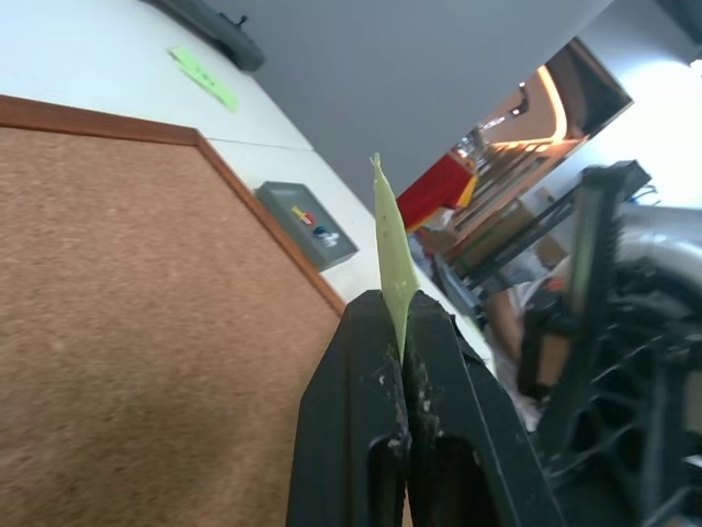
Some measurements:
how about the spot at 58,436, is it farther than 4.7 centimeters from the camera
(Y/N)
Y
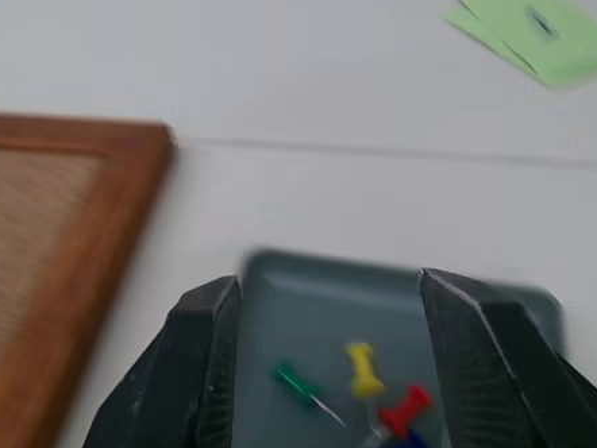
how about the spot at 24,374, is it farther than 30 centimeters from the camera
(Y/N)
N
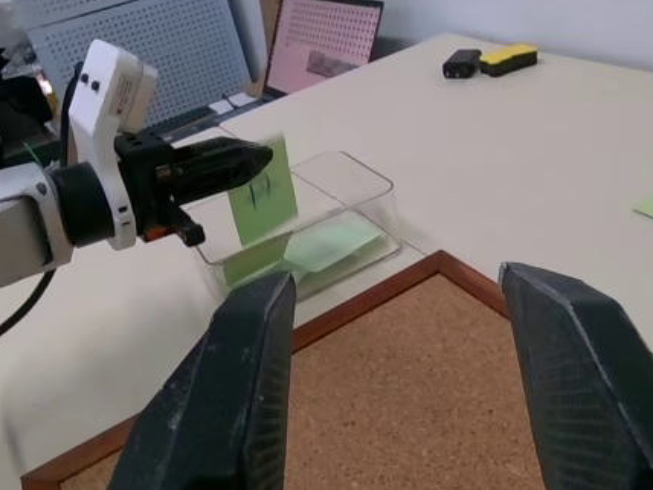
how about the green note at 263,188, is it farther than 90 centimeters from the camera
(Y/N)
N
